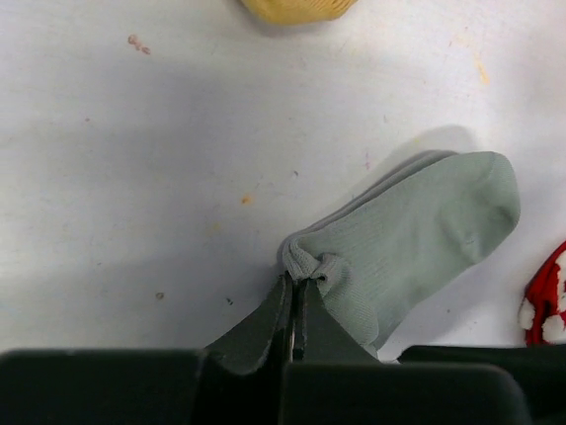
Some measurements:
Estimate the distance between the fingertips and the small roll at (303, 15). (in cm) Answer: It's 9.1 centimeters.
